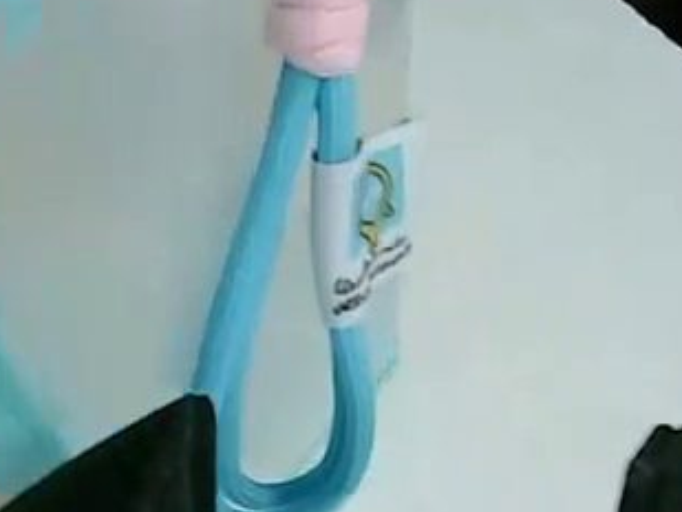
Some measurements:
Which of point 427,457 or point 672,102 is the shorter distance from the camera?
Looks like point 427,457.

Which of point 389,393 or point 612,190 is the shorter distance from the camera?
Looks like point 389,393.

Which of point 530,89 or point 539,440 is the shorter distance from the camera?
Looks like point 539,440.

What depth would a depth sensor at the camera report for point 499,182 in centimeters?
Point 499,182 sits about 37.3cm away.

